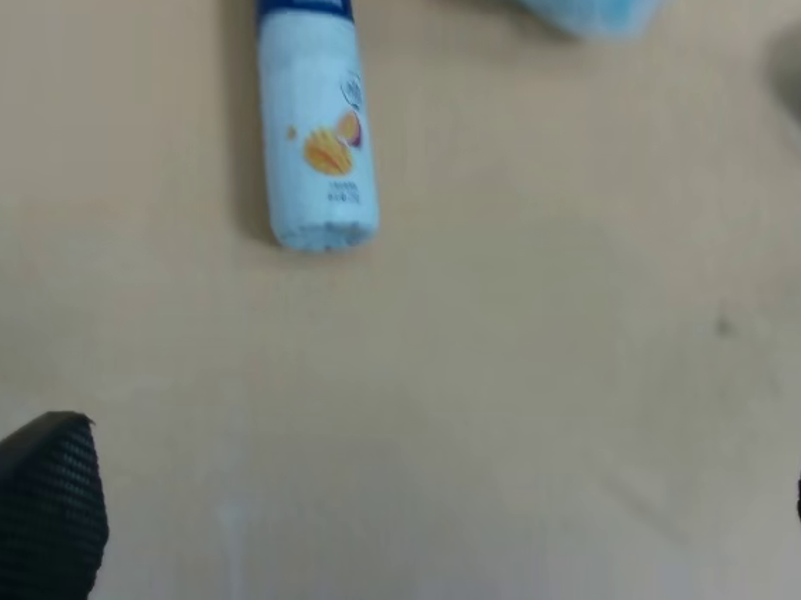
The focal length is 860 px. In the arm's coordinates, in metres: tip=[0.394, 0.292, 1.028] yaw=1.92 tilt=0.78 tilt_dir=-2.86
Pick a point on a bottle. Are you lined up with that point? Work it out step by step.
Bottle: pixel (318, 128)
Where the gripper would land, going straight down: (403, 553)
Error right in the picture ≈ -0.035 m
Error up in the picture ≈ 0.177 m
Picture right, in the arm's axes = (cos(yaw), sin(yaw)) = (cos(1.92), sin(1.92)) = (-0.342, 0.940)
Picture up, in the arm's axes = (-sin(yaw), cos(yaw)) = (-0.940, -0.342)
Move = error right × picture right + error up × picture up = -0.035 × (-0.342, 0.940) + 0.177 × (-0.940, -0.342) = (-0.154, -0.093) m
Goal = tip + move = (0.394, 0.292) + (-0.154, -0.093) = (0.240, 0.199) m
Length of the move = √((-0.154)² + (-0.093)²) = 0.180 m
Lined up (within 0.02 m)? 0.180 ≥ 0.02, so no
